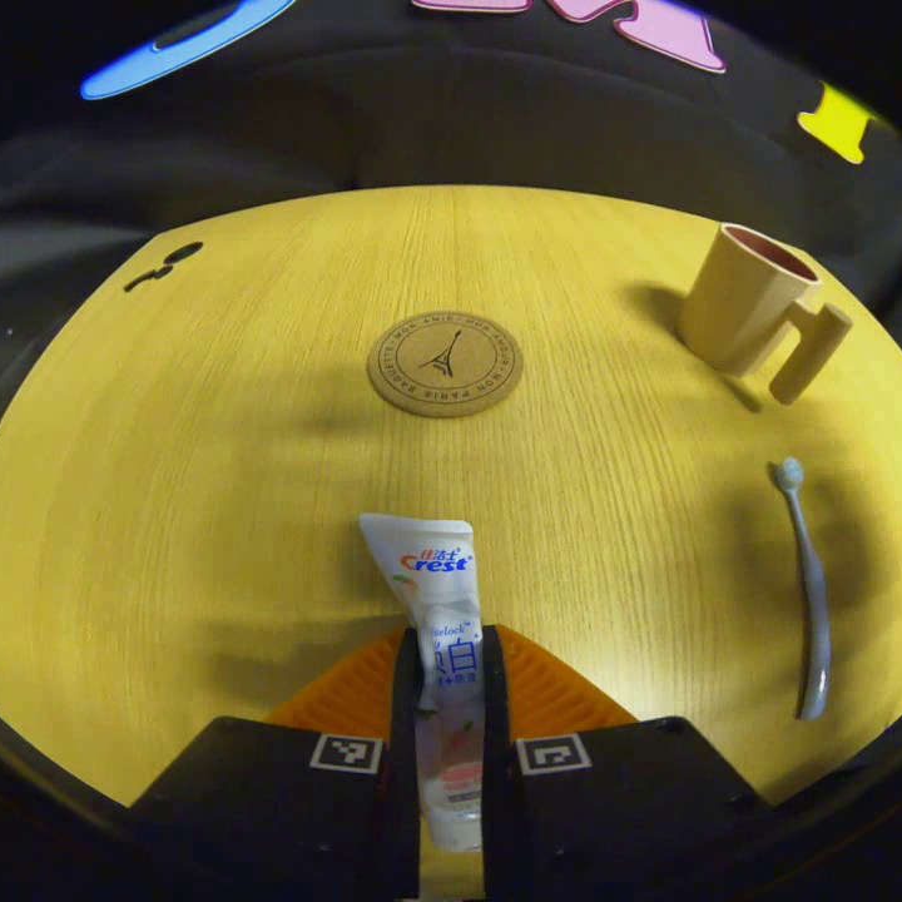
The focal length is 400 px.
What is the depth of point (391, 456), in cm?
20.0
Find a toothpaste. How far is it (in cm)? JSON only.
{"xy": [422, 549], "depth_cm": 13.6}
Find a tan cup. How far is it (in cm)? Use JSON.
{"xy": [757, 283], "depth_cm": 16.4}
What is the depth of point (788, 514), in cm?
17.7
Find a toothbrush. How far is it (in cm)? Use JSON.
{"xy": [789, 474], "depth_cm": 18.4}
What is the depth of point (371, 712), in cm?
8.4
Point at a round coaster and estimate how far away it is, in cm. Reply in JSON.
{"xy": [445, 358], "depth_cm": 23.4}
